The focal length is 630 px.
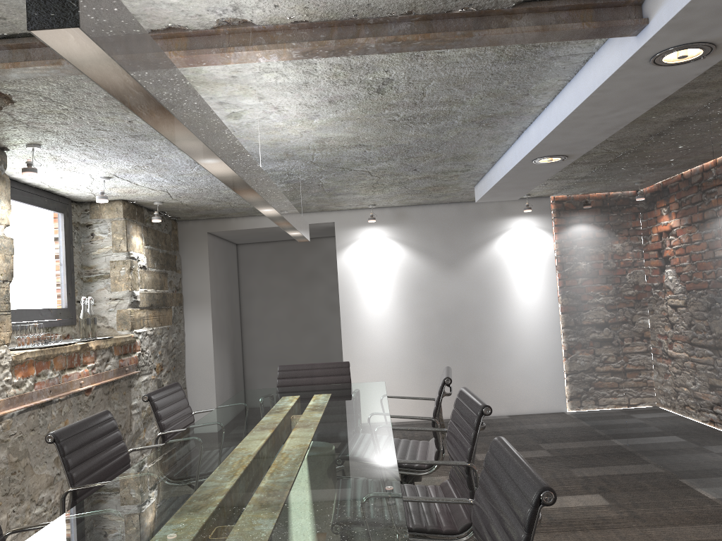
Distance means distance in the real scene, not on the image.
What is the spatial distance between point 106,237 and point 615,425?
4289 mm

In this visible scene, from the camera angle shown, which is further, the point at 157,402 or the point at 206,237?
the point at 206,237

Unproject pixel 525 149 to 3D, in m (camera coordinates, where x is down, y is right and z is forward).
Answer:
(-0.70, 0.96, 3.64)

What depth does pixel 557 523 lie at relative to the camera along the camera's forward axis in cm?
327

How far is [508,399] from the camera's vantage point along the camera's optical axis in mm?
6189

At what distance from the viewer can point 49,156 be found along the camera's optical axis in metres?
3.53

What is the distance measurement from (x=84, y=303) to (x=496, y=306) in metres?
3.79

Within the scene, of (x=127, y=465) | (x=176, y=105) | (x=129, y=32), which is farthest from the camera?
(x=127, y=465)

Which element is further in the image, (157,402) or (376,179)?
(376,179)

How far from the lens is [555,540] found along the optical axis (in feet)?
9.99

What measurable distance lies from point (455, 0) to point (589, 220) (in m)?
3.64

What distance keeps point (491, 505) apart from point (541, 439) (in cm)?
384

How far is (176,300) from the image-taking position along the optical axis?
6052 millimetres

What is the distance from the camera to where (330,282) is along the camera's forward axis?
7.64m

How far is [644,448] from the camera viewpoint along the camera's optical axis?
4.41m

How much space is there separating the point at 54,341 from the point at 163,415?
4.10 ft

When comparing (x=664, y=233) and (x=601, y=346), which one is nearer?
(x=664, y=233)

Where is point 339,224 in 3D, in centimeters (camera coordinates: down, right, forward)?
(-47, -22, 630)

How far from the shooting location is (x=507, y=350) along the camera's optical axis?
6209 mm

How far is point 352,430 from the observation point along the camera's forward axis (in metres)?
2.52

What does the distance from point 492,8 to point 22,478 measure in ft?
10.5

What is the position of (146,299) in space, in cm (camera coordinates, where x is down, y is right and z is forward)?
(24, -180, 524)

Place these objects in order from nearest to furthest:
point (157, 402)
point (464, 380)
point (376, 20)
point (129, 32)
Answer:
point (129, 32), point (376, 20), point (157, 402), point (464, 380)
